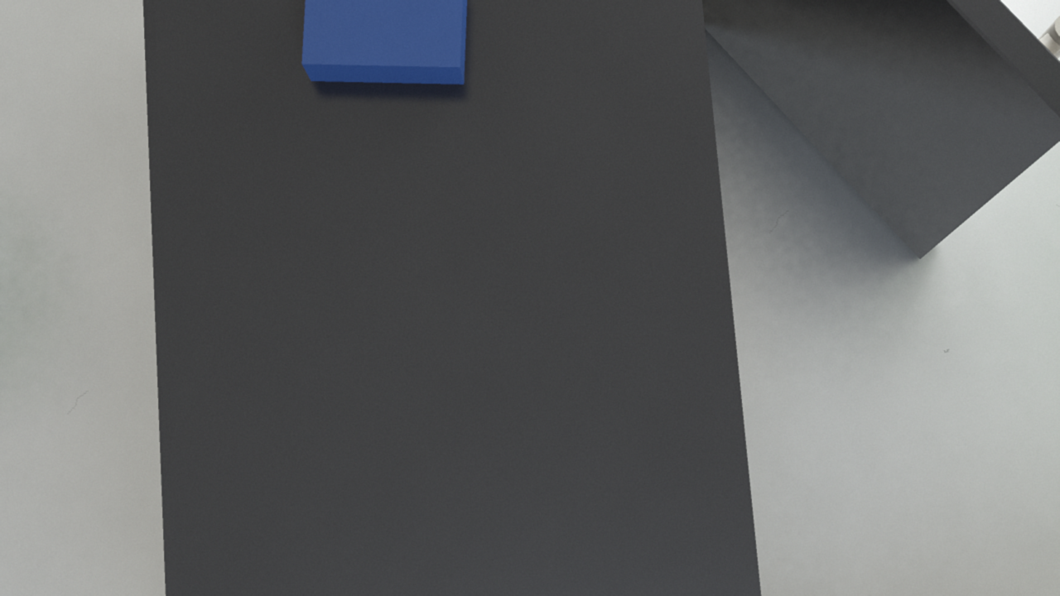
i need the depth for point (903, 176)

27.6 inches

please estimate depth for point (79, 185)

30.8 inches

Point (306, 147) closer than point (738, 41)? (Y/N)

Y

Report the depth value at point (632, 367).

20.6 inches

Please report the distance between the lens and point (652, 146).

21.0 inches

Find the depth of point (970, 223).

30.2 inches

